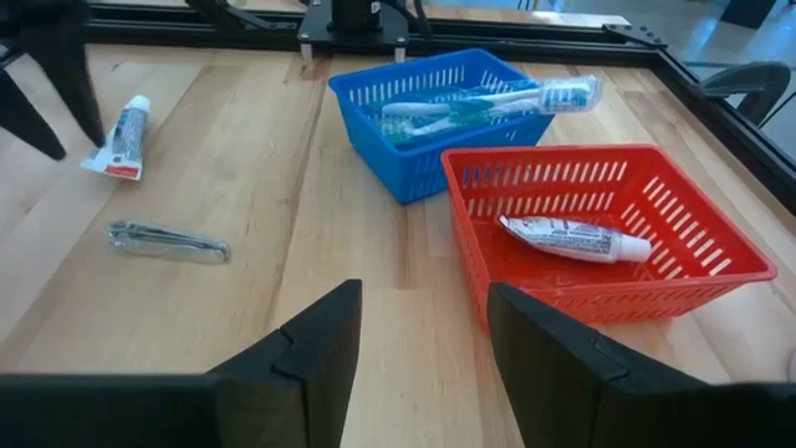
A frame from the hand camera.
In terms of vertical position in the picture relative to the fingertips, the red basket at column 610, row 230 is further up.
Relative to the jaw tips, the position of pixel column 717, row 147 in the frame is higher.
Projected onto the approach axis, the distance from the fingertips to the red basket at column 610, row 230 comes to 145 millimetres.
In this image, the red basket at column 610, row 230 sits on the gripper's right.
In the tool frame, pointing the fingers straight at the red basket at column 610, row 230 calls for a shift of 127 millimetres right and 38 millimetres down.
